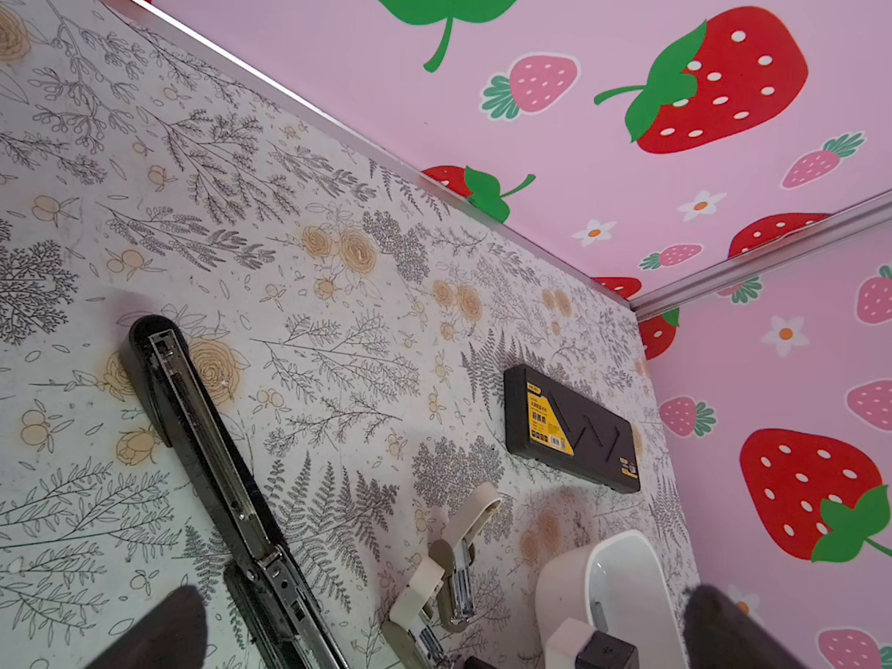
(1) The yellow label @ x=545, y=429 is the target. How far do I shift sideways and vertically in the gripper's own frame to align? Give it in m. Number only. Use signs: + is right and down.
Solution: (+0.11, +0.23)
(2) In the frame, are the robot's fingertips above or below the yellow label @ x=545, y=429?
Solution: below
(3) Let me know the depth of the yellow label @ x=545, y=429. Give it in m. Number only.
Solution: 0.52
